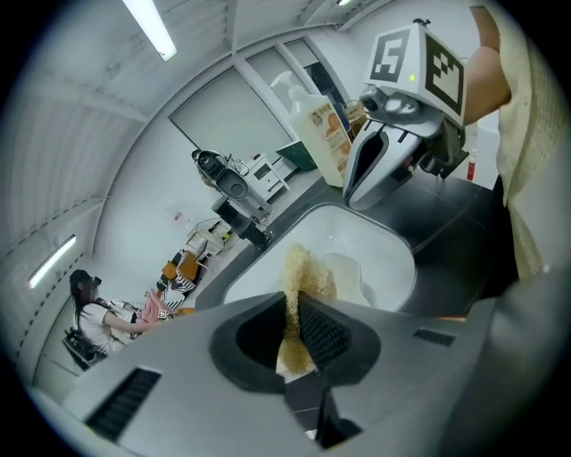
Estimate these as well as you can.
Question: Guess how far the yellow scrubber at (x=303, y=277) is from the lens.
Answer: The z-distance from the camera to the yellow scrubber at (x=303, y=277) is 11.8 cm.

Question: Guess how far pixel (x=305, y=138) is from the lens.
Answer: The z-distance from the camera to pixel (x=305, y=138) is 29.2 cm.

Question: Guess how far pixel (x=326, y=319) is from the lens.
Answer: The z-distance from the camera to pixel (x=326, y=319) is 7.0 cm.

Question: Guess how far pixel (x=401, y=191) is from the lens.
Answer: The z-distance from the camera to pixel (x=401, y=191) is 22.2 cm.

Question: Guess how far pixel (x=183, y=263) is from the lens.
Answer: The z-distance from the camera to pixel (x=183, y=263) is 236.5 cm.

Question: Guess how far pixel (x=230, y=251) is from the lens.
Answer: The z-distance from the camera to pixel (x=230, y=251) is 237.8 cm.

